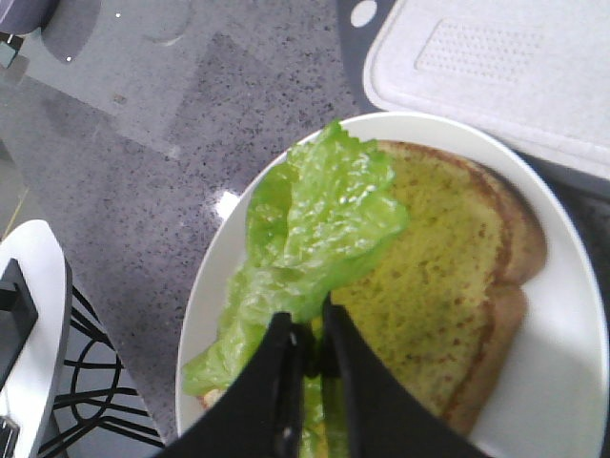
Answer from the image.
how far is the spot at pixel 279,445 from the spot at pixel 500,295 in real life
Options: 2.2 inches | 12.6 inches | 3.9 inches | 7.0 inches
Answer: 3.9 inches
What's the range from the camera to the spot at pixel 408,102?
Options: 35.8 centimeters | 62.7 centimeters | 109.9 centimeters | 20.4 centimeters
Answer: 20.4 centimeters
